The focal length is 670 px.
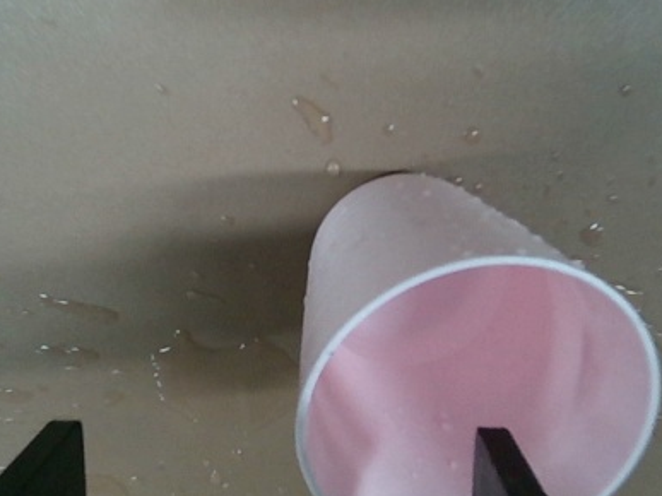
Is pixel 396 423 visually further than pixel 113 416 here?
No

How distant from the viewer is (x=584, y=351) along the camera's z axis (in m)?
0.166

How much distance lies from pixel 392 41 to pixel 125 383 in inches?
5.61

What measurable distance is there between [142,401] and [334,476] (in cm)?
10.1

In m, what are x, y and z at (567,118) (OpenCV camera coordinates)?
(0.073, -0.040, 0.203)

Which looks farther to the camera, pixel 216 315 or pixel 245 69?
pixel 216 315

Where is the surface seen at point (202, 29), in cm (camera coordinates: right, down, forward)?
(-3.6, -6.1, 18.0)

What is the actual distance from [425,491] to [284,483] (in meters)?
0.097

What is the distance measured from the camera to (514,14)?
0.188 m

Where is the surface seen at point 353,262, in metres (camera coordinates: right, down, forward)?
(0.005, 0.003, 0.152)

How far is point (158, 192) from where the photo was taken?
199 mm

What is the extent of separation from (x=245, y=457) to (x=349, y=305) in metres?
0.136

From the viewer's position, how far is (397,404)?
0.645 feet

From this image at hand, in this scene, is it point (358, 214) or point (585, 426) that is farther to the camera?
point (358, 214)

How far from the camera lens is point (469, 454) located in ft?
0.586

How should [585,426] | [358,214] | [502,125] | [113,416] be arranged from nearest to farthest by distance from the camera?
[585,426] → [358,214] → [502,125] → [113,416]

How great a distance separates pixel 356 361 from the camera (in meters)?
0.213

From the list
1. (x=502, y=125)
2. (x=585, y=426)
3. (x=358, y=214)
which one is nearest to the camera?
(x=585, y=426)

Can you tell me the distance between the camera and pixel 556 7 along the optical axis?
188mm

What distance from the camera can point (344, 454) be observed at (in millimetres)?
166

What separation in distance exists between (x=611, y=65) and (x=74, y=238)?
0.563 feet

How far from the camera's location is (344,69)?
0.189m

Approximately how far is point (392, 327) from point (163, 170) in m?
0.089
